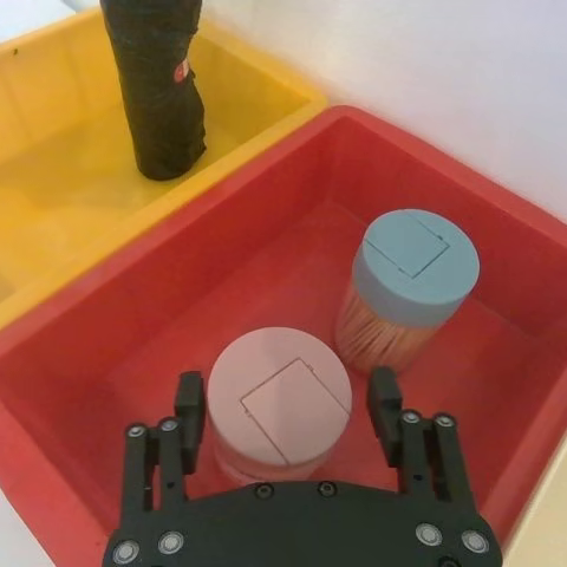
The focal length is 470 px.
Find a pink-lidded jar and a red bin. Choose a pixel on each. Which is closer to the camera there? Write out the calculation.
Pink-lidded jar: pixel (277, 396), depth ≈ 15.6 cm
Red bin: pixel (41, 378), depth ≈ 19.8 cm
Comparison: 15.6 < 19.8
Closer: pink-lidded jar
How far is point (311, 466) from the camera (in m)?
0.15
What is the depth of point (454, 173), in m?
0.24
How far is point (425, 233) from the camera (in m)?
0.20
